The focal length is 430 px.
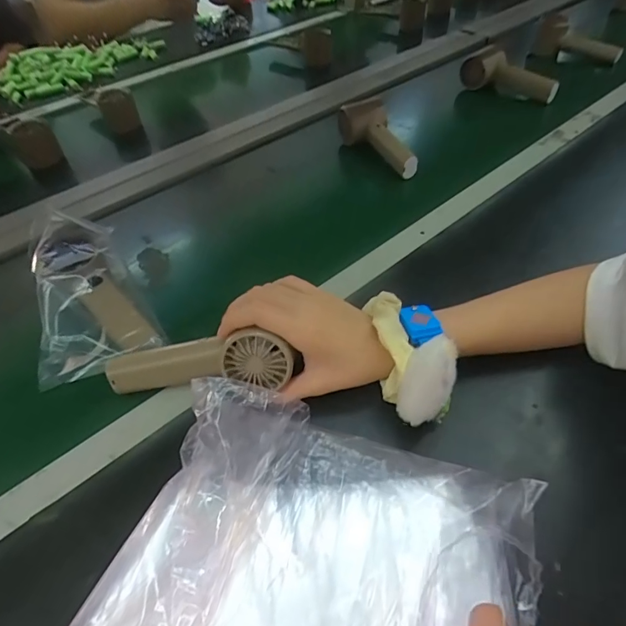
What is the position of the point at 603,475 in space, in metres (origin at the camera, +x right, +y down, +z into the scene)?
(0.213, 0.119, 0.317)

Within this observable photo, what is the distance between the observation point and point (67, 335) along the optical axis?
0.391 metres

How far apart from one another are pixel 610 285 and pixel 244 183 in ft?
1.556

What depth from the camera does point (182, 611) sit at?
0.812 feet

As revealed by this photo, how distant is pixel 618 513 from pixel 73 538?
37.3cm

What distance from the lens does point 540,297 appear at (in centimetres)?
35.9

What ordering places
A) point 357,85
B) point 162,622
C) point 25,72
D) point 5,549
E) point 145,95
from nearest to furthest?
point 162,622 < point 5,549 < point 357,85 < point 25,72 < point 145,95

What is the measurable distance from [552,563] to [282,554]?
174 mm

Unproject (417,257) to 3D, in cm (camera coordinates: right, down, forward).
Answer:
(11.4, -6.1, 47.0)

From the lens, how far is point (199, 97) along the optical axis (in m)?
1.331

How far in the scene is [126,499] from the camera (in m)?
0.305

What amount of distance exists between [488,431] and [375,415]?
0.288 ft

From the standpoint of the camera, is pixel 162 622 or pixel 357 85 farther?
pixel 357 85

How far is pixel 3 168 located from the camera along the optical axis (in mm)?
677

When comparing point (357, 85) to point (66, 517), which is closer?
point (66, 517)

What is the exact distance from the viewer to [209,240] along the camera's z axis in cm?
62.2

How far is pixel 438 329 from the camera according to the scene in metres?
0.329

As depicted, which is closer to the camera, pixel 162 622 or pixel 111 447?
pixel 162 622

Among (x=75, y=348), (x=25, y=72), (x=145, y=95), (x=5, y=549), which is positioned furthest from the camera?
(x=145, y=95)

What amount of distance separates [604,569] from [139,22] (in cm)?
135.5

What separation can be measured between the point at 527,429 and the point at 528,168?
0.387 metres

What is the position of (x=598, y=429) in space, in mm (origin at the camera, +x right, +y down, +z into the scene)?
(222, 90, 336)

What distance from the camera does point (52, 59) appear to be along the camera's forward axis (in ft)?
3.076
